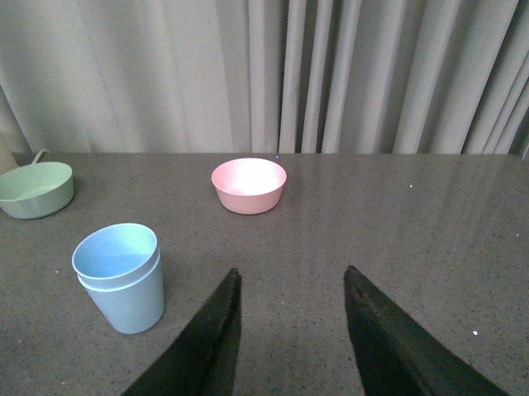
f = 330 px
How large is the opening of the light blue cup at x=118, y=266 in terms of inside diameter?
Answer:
roughly 72 mm
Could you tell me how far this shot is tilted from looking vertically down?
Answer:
roughly 58°
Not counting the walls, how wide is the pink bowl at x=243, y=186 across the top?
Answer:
roughly 118 mm
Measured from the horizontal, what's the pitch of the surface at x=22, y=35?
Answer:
roughly 85°
